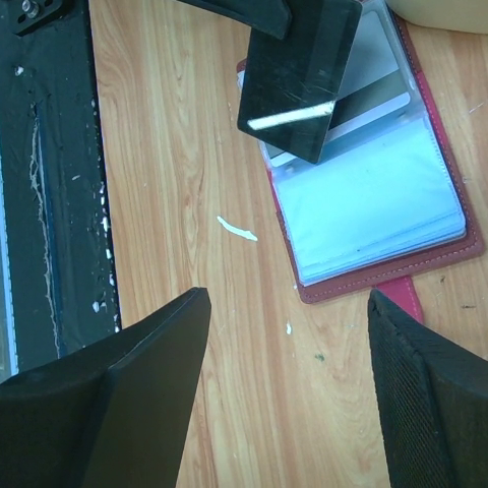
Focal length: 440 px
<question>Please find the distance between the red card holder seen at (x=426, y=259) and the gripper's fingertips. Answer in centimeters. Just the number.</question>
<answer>10.5</answer>
